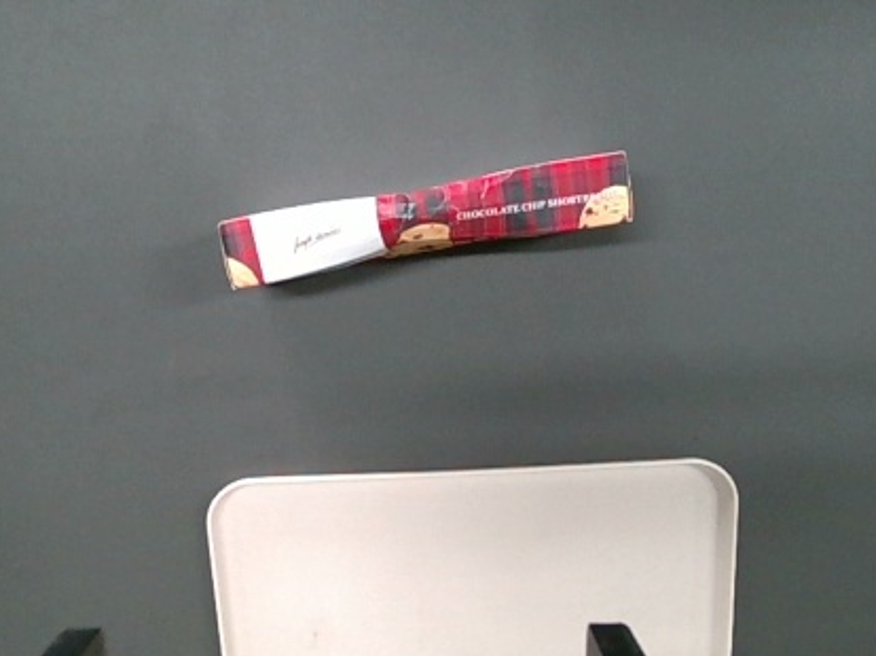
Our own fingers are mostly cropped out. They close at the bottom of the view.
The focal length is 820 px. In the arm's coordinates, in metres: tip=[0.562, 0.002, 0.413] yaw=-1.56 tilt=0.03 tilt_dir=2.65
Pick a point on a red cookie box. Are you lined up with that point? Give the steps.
Red cookie box: pixel (436, 223)
Where the gripper would land: (389, 328)
Error right in the picture ≈ 0.033 m
Error up in the picture ≈ 0.072 m
Picture right, in the arm's axes = (cos(yaw), sin(yaw)) = (cos(-1.56), sin(-1.56)) = (0.011, -1.000)
Picture up, in the arm's axes = (-sin(yaw), cos(yaw)) = (1.000, 0.011)
Move = error right × picture right + error up × picture up = 0.033 × (0.011, -1.000) + 0.072 × (1.000, 0.011) = (0.072, -0.032) m
Target = tip + move = (0.562, 0.002) + (0.072, -0.032) = (0.634, -0.030) m
Distance to move = √(0.072² + (-0.032)²) = 0.079 m
Lined up (within 0.02 m)? 0.079 ≥ 0.02, so no
